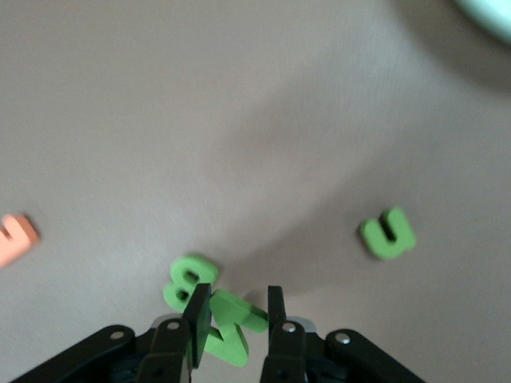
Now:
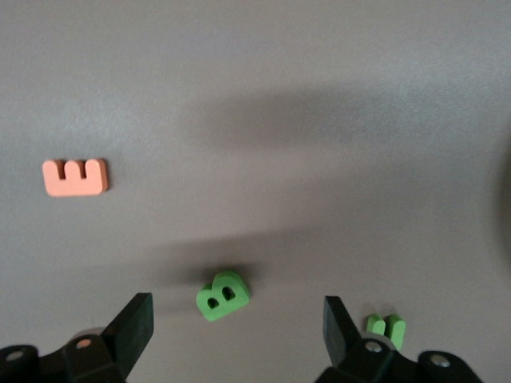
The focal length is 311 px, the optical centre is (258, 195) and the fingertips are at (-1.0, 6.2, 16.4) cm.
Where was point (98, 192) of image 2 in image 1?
[29, 246]
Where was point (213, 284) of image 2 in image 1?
[172, 273]
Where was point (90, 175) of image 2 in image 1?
[13, 232]
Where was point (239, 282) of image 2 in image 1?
[201, 262]
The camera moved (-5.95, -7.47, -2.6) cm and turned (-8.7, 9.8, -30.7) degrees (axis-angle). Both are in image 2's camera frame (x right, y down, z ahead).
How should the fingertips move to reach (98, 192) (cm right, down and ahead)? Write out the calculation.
In image 1: (29, 246)
Lens distortion: small
Without the rotation = (29, 246) rotated by (8.7, -9.8, 30.7) degrees = (-48, 43)
Parallax in y = 43 − 192 = -149 px
Pixels from centre = 43 − 195 = -152 px
Depth = (focal length × move down − pixels from centre × move ahead) ÷ parallax = (311 × (-7.47) − (-152) × (-2.6)) ÷ (-149) = (-2323.17 − 395.2) ÷ (-149) = -2718.37 ÷ (-149) = 18.2 cm
Right of the camera = (x − centre x) × depth ÷ focal length = (98 − 258) × 18.2 ÷ 311 = -9.4 cm
Down from the camera = (y − centre y) × depth ÷ focal length = (192 − 195) × 18.2 ÷ 311 = -0.2 cm
Offset = (right, down, depth) − fingertips = (-9.4, -0.2, 18.2) − (-1.0, 6.2, 16.4) = (-8.4, -6.4, 1.8) cm
Between the fingers? no
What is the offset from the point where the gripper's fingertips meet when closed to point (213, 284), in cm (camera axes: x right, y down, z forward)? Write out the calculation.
In image 1: (172, 273)
Lens distortion: small
Without the rotation = (172, 273) rotated by (8.7, -9.8, 30.7) degrees = (98, 158)
Parallax in y = 158 − 284 = -126 px
Pixels from centre = 158 − 195 = -37 px
Depth = (focal length × move down − pixels from centre × move ahead) ÷ parallax = (311 × (-7.47) − (-37) × (-2.6)) ÷ (-126) = (-2323.17 − 96.2) ÷ (-126) = -2419.37 ÷ (-126) = 19.2 cm
Right of the camera = (x − centre x) × depth ÷ focal length = (213 − 258) × 19.2 ÷ 311 = -2.8 cm
Down from the camera = (y − centre y) × depth ÷ focal length = (284 − 195) × 19.2 ÷ 311 = 5.5 cm
Offset = (right, down, depth) − fingertips = (-2.8, 5.5, 19.2) − (-1.0, 6.2, 16.4) = (-1.8, -0.7, 2.8) cm
Between the fingers? no
